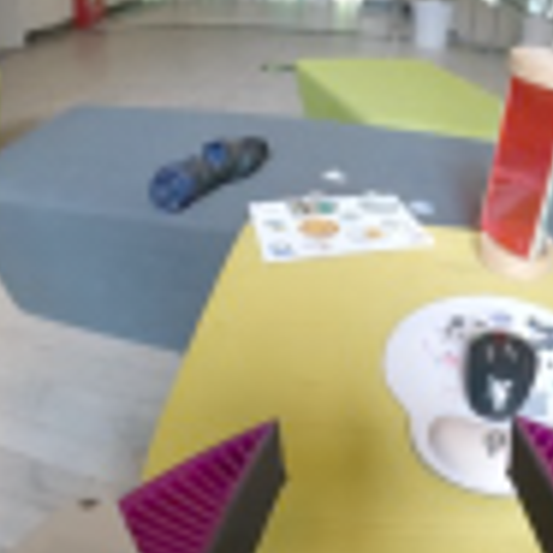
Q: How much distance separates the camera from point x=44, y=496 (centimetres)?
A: 79 cm
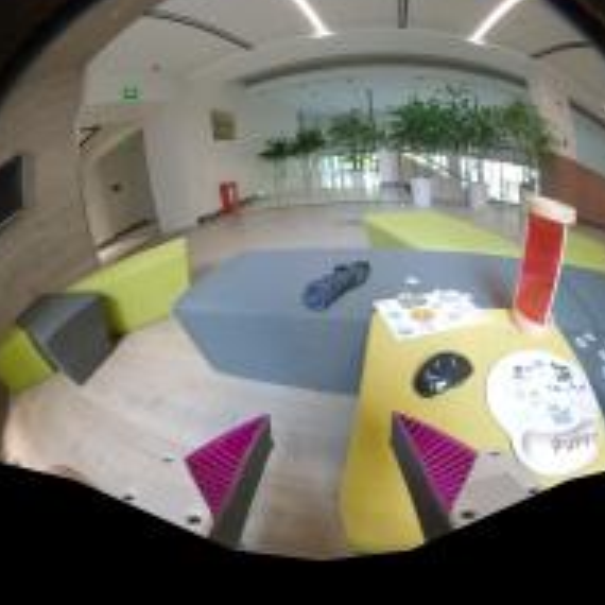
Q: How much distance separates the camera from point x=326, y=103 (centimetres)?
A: 558 cm
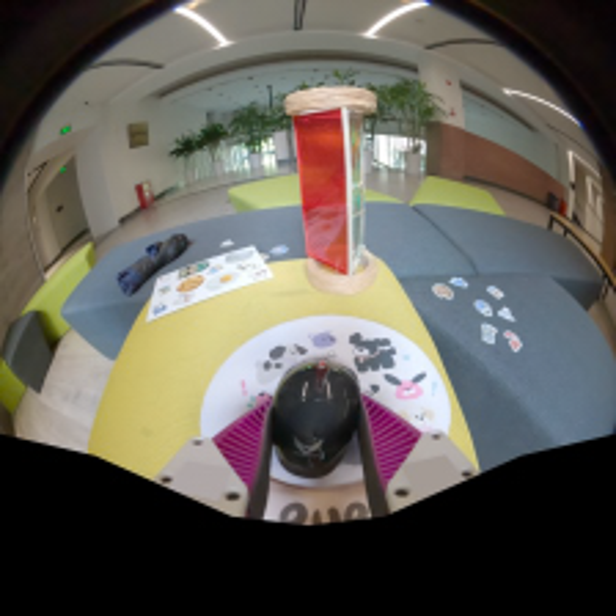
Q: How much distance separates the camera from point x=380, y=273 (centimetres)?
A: 35 cm
